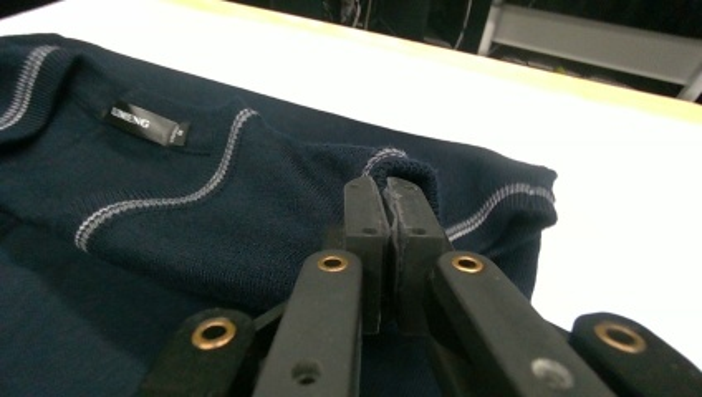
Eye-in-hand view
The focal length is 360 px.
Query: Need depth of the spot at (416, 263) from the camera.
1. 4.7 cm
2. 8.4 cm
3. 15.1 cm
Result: 2
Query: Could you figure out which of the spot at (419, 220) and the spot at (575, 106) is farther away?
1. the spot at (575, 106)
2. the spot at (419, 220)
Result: 1
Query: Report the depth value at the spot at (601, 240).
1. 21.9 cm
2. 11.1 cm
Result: 1
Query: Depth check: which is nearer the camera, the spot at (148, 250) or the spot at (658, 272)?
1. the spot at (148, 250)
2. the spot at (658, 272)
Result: 1
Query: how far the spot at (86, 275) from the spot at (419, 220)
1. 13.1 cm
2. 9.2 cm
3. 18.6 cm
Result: 3
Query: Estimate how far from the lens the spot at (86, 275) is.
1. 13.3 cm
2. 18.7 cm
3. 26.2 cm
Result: 2
